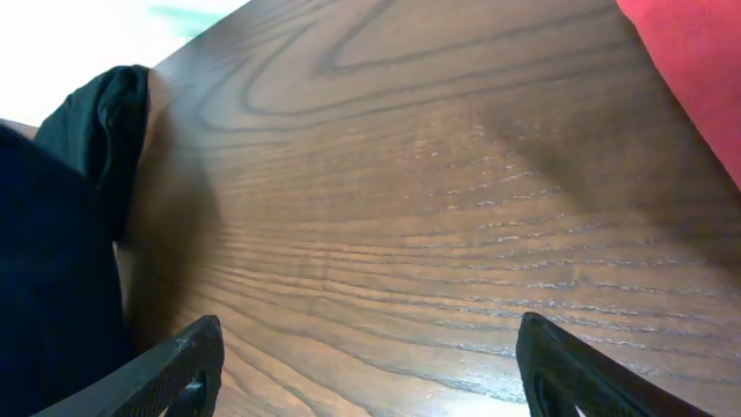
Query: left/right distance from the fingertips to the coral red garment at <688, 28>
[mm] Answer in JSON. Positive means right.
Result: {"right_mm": 112}
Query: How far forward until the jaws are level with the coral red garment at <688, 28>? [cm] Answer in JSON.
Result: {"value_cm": 7.4}
